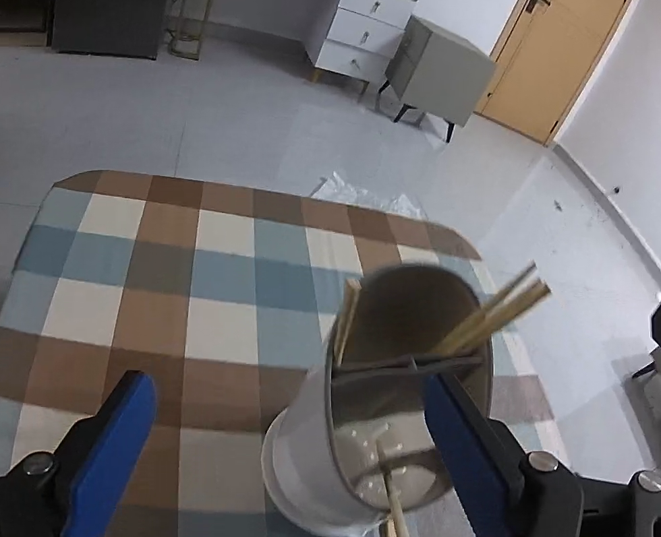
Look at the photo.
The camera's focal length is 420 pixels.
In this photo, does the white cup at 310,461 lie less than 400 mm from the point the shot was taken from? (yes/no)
Yes.
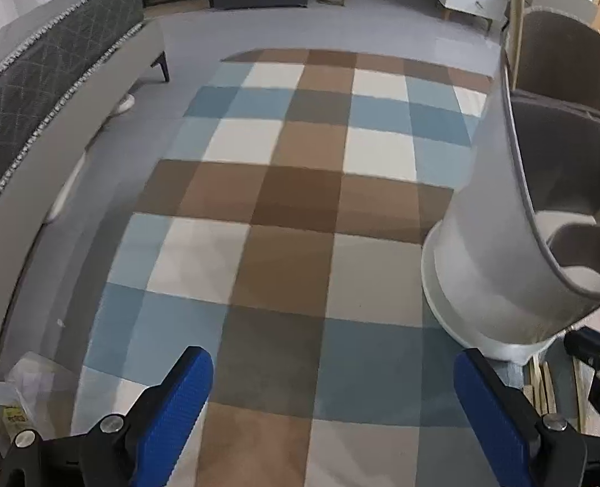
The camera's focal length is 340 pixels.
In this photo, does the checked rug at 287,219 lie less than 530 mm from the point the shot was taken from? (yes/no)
Yes.
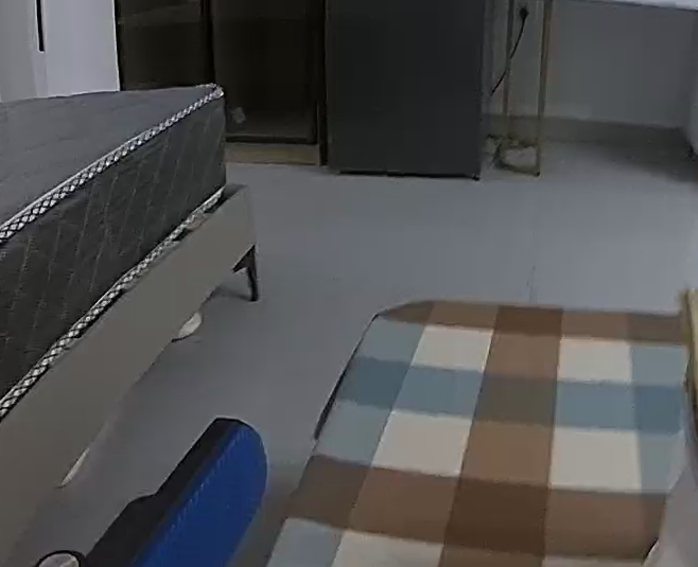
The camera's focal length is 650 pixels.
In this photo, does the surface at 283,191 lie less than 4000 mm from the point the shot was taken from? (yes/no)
Yes.
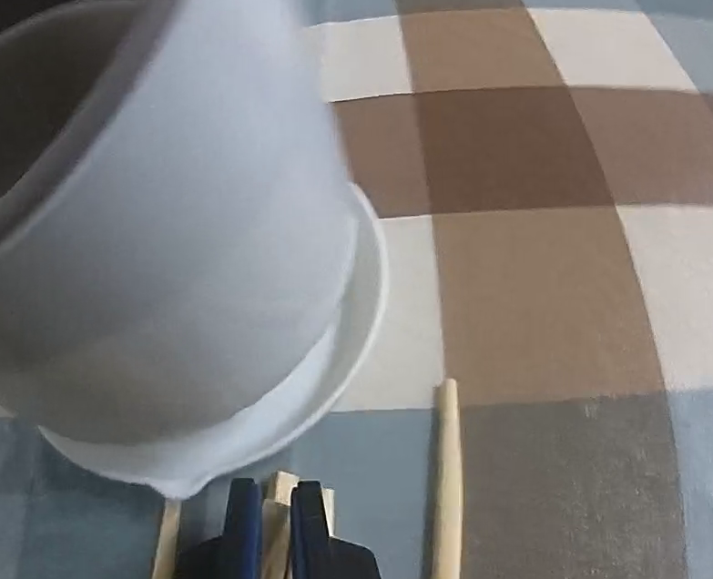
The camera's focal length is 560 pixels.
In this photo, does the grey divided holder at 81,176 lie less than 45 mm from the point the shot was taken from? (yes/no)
No.
